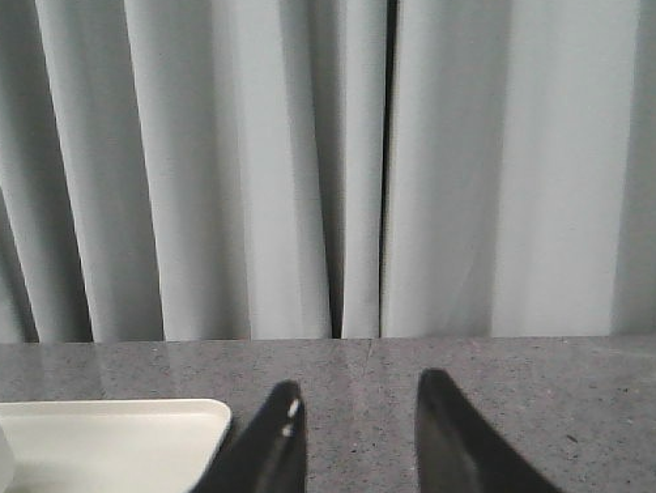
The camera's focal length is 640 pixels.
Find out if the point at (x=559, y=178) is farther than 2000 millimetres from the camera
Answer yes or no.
no
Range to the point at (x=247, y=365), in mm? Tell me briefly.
It's roughly 642 millimetres from the lens.
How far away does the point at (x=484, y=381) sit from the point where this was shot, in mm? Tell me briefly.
571 millimetres, roughly.
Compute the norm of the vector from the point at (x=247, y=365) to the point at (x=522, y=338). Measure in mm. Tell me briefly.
It comes to 280 millimetres.
